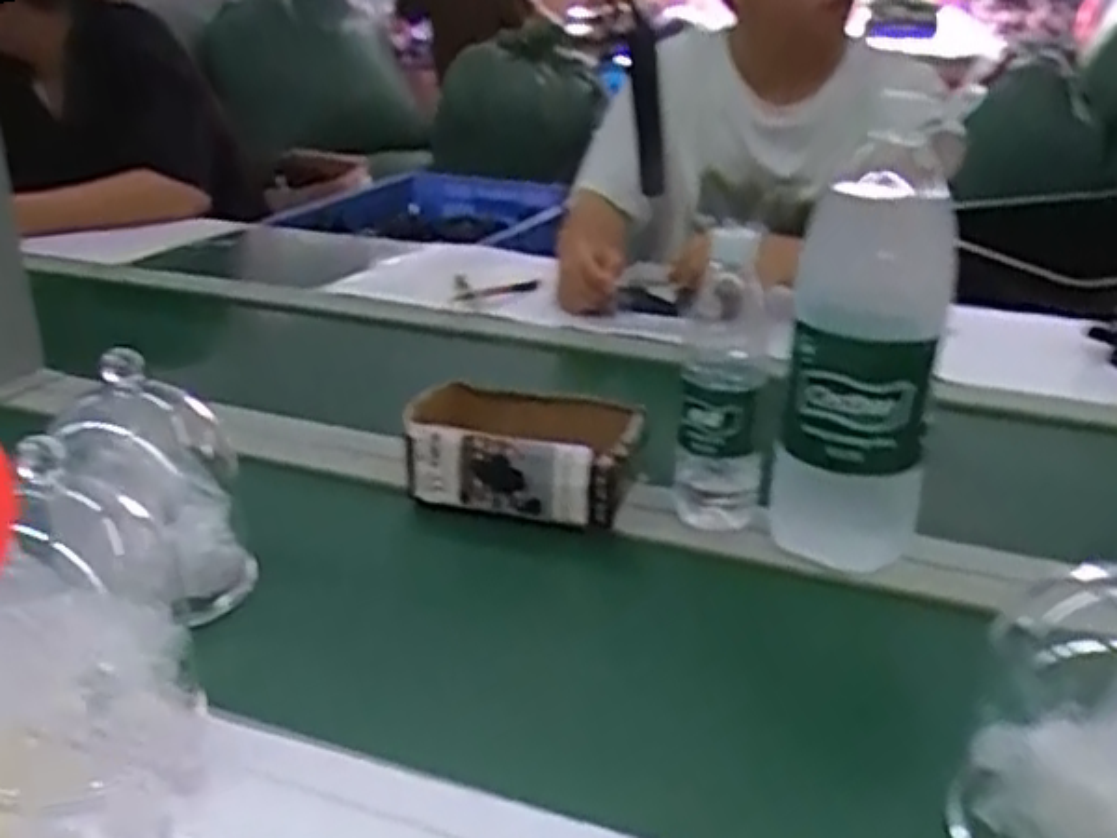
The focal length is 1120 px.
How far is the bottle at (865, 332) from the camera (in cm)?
75.3
